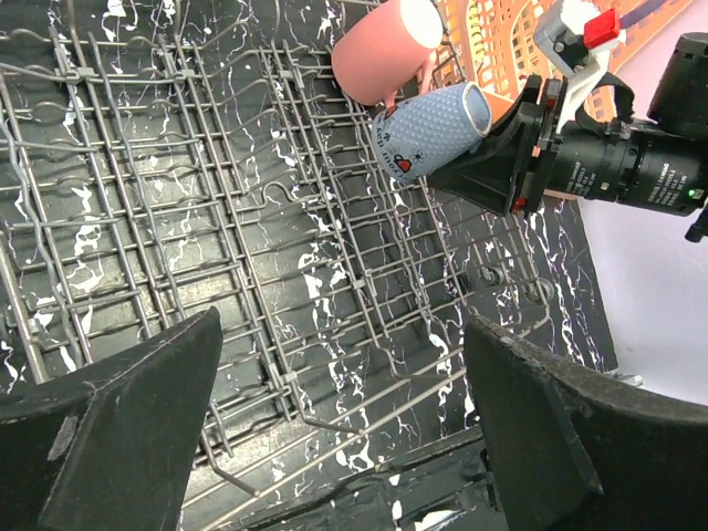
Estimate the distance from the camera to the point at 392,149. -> Roughly 37.9 cm.
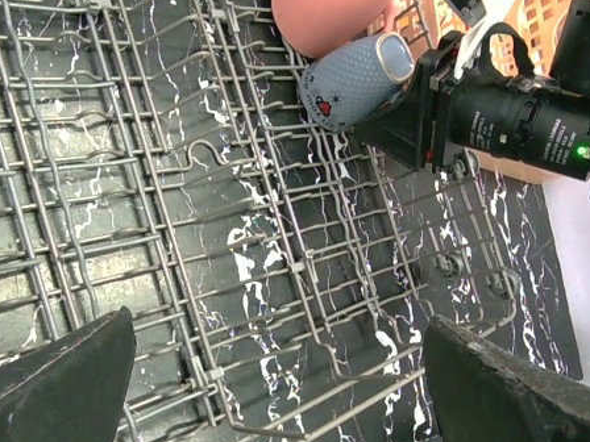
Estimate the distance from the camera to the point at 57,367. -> Roughly 9.8 cm.
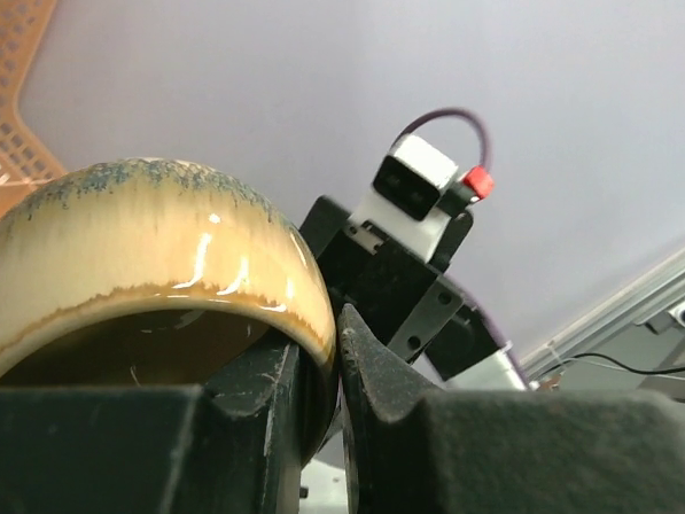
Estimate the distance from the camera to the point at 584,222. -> Roughly 68.4 cm.
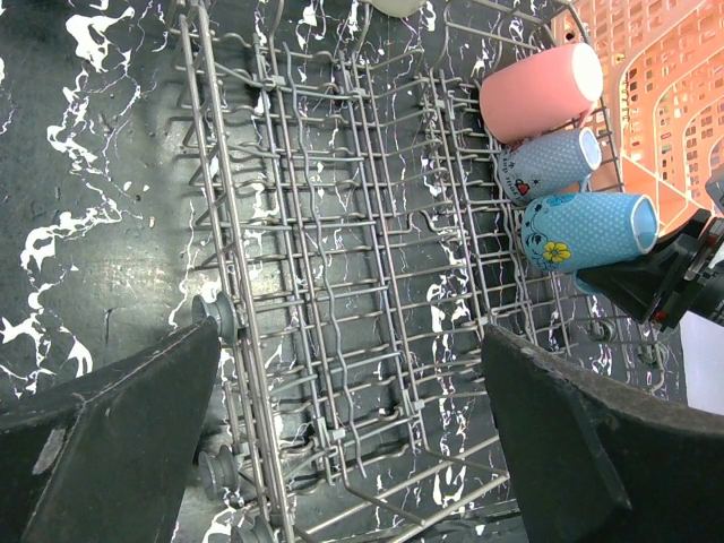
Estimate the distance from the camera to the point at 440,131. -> Roughly 46.2 cm.
